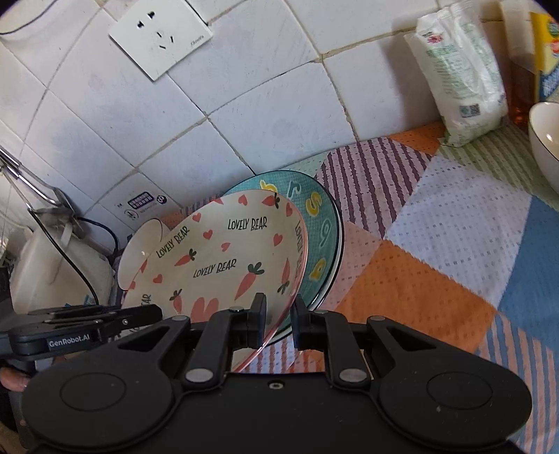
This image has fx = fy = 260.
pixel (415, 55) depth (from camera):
0.178 m
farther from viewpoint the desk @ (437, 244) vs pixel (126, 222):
pixel (126, 222)
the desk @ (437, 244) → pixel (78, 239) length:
0.585 m
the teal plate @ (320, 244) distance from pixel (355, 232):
0.041 m
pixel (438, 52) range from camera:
0.156 m
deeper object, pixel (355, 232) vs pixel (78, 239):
pixel (78, 239)
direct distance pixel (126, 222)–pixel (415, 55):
0.546 m
